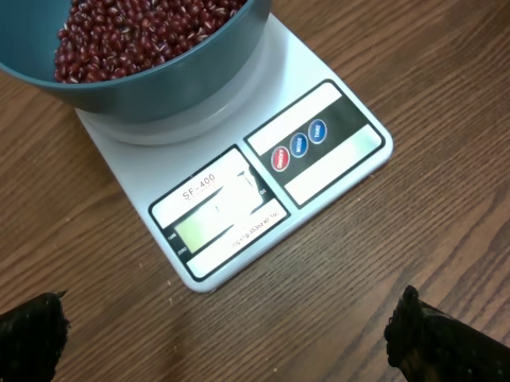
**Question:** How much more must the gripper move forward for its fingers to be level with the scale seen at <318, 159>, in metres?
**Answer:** Looks like 0.12 metres.

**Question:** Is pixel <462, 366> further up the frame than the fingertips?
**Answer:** No.

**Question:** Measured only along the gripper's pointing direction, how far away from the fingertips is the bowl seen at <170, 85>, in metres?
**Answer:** Approximately 0.09 metres.

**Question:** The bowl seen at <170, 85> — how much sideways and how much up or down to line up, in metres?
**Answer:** Approximately 0.03 metres to the left and 0.05 metres up.

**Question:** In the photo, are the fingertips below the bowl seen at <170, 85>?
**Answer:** Yes.

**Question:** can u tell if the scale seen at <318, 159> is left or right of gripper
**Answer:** Pretty sure it's right.

